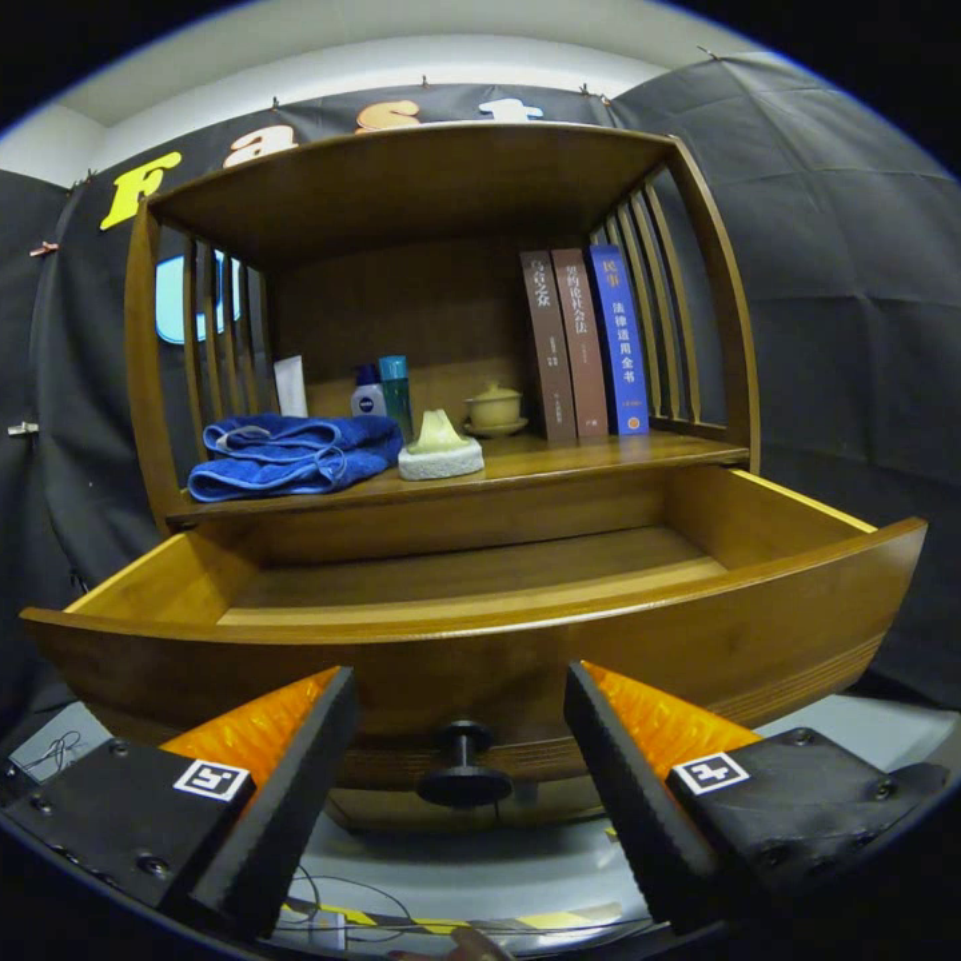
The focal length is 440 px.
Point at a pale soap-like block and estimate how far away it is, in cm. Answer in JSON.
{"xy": [439, 439], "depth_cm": 36.8}
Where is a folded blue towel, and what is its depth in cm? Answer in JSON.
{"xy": [291, 455], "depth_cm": 37.7}
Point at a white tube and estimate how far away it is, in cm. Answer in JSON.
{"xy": [291, 386], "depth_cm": 57.6}
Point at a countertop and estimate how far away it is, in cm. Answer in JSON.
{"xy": [611, 458], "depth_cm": 36.0}
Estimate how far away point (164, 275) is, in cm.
82.8
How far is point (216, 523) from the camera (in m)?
0.397
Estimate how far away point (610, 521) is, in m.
0.476
